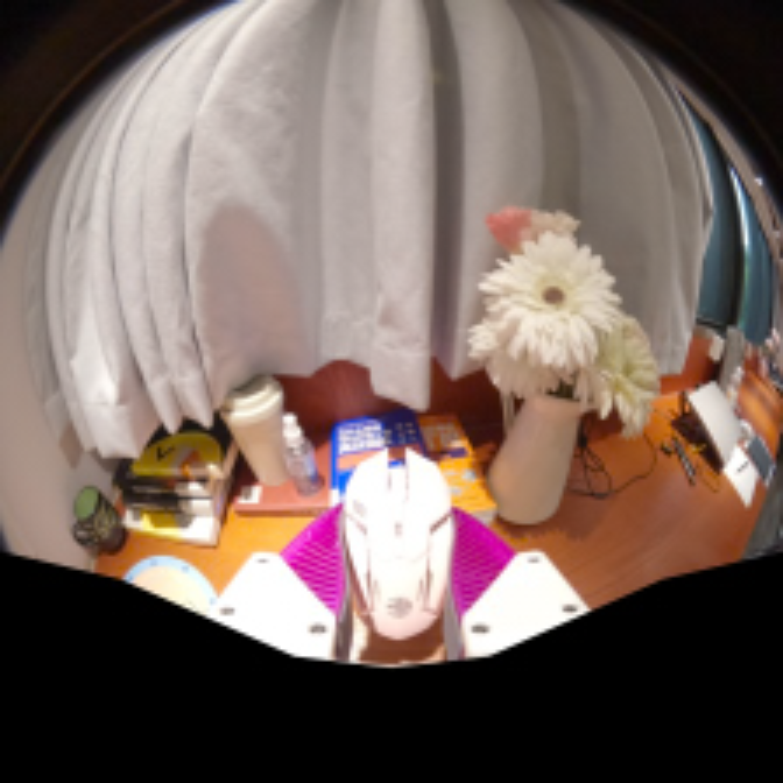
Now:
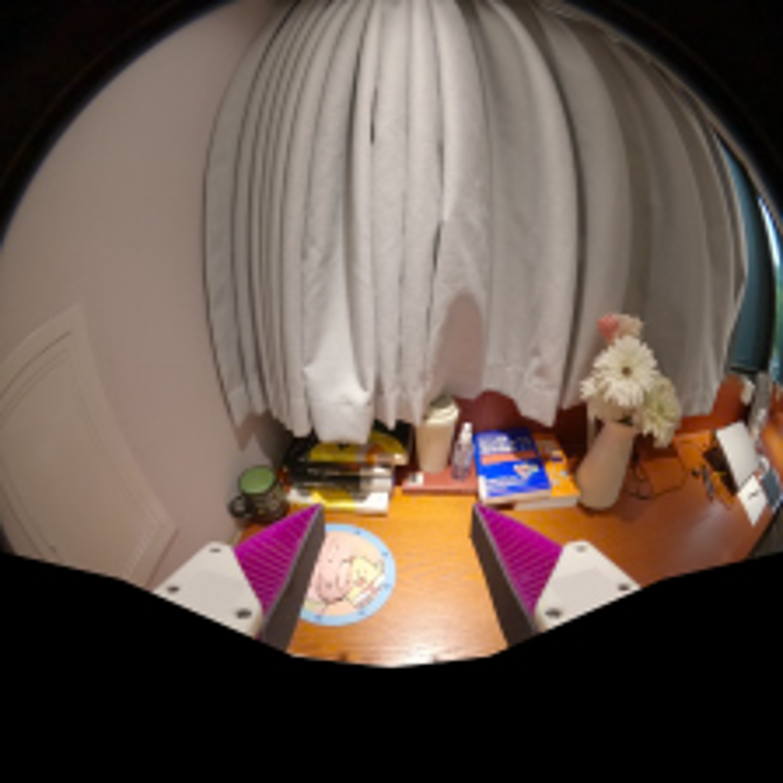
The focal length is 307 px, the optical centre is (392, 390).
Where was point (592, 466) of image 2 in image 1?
[514, 463]
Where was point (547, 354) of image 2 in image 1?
[391, 284]
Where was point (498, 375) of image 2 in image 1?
[345, 336]
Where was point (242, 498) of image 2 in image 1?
[79, 523]
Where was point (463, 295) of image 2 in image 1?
[229, 209]
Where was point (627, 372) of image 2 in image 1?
[555, 297]
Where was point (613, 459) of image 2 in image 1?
[545, 454]
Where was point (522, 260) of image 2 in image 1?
[360, 158]
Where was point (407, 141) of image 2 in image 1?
out of view
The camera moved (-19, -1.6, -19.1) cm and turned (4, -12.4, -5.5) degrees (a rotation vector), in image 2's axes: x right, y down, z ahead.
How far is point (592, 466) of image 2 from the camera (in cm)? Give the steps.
In image 1: (514, 463)
Lens distortion: too large to triangulate
Depth ≈ 51.3 cm
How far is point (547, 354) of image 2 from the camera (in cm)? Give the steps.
In image 1: (391, 284)
Lens distortion: too large to triangulate
Depth ≈ 45.7 cm
